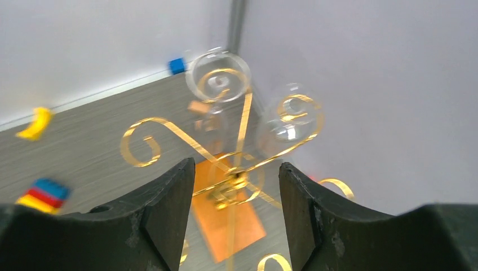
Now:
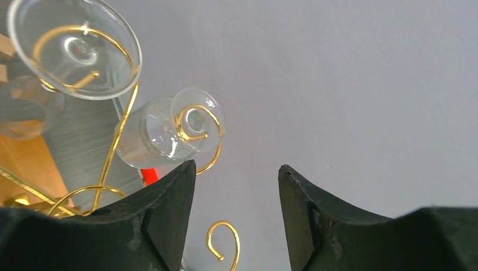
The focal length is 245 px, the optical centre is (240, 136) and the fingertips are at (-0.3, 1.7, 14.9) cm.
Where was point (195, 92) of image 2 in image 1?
[291, 87]
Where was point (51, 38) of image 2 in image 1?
[205, 79]
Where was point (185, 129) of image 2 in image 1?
[290, 113]
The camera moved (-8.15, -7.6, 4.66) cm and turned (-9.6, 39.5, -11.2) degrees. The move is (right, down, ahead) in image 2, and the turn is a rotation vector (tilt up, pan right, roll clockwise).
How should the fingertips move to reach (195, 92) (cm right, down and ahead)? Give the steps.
Match in image 1: (291, 87)
Lens distortion: small
With the camera's turn undone = (291, 87) rotated by (9.6, -39.5, 11.2) degrees = (125, 28)
Shift in x = 125 − 195 = -70 px
Pixels from centre = 125 − 240 = -115 px
Depth = (focal length × move right − pixels from centre × move ahead) ÷ shift = (245 × (-8.15) − (-115) × 4.66) ÷ (-70) = (-1996.75 − (-535.9)) ÷ (-70) = -1460.85 ÷ (-70) = 20.9 cm
Right of the camera = (x − centre x) × depth ÷ focal length = (195 − 240) × 20.9 ÷ 245 = -3.8 cm
Down from the camera = (y − centre y) × depth ÷ focal length = (92 − 136) × 20.9 ÷ 245 = -3.8 cm
Offset = (right, down, depth) − fingertips = (-3.8, -3.8, 20.9) − (-0.3, 1.7, 14.9) = (-3.5, -5.5, 6.0) cm
Between the fingers? no
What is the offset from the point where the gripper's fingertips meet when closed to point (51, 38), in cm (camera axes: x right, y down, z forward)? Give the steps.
Match in image 1: (205, 79)
Lens distortion: small
With the camera's turn undone = (205, 79) rotated by (9.6, -39.5, 11.2) degrees = (-13, -38)
Shift in y = -38 − 38 = -76 px
Pixels from centre = -38 − 136 = -174 px
Depth = (focal length × move down − pixels from centre × move ahead) ÷ shift = (245 × (-7.6) − (-174) × 4.66) ÷ (-76) = (-1862 − (-810.84)) ÷ (-76) = -1051.16 ÷ (-76) = 13.8 cm
Right of the camera ≈ -10.8 cm
Down from the camera ≈ -5.6 cm
Offset = (right, down, depth) − fingertips = (-10.8, -5.6, 13.8) − (-0.3, 1.7, 14.9) = (-10.5, -7.3, -1.1) cm
Between the fingers? no
